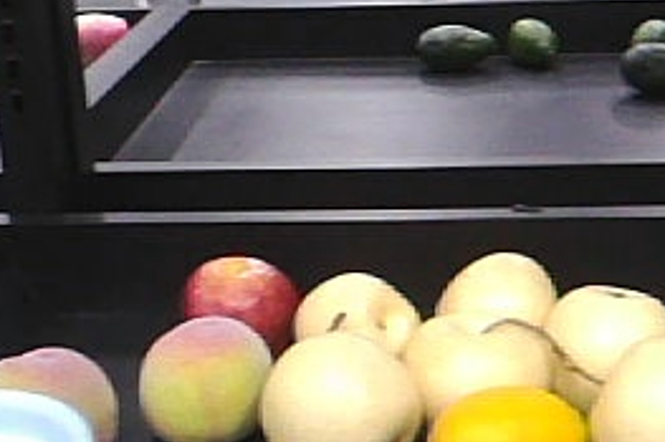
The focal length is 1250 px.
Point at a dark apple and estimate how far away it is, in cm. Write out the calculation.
Position in the image: (241, 289)
Opposite edges: (191, 275), (292, 315)
Span in the image = √((292 - 191)² + (315 - 275)²) = 109 px
Real span ≈ 6.8 cm
Depth = focal length × real span / span in the image = 1250 × 6.8 / 109 = 78.0 cm
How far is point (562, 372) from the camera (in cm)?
69.1
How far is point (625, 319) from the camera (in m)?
0.695
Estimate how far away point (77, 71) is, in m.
0.940
